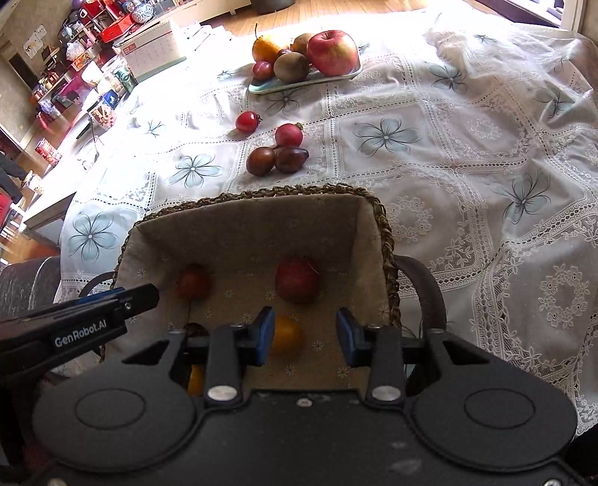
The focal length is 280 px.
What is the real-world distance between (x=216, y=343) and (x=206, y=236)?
0.17m

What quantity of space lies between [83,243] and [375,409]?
372 millimetres

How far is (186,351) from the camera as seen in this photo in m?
0.08

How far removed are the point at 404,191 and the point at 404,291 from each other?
0.322ft

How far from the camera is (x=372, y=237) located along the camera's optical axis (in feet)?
0.57

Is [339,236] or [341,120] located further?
[341,120]

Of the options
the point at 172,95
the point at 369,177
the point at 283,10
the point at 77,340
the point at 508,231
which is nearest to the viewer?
the point at 77,340

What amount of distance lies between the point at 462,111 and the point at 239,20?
2.47m

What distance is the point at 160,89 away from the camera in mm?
489

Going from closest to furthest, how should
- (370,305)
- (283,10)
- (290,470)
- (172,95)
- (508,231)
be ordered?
1. (290,470)
2. (370,305)
3. (508,231)
4. (172,95)
5. (283,10)

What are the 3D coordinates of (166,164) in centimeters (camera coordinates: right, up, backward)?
(-21.6, 12.7, -38.0)

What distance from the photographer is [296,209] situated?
20.0cm

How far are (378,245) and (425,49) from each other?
42.7cm

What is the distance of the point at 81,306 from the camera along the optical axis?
0.10 m

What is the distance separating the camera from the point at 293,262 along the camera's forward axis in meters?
0.24

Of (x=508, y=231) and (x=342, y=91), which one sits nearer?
(x=508, y=231)

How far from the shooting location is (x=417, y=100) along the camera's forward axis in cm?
31.6

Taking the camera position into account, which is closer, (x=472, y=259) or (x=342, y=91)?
(x=472, y=259)

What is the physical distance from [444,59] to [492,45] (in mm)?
116

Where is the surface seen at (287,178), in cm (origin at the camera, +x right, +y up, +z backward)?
(-2.1, 7.7, -31.5)

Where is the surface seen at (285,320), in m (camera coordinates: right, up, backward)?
(-0.017, -0.063, -0.230)

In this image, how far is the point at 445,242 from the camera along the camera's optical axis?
0.742 feet

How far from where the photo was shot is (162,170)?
0.37m
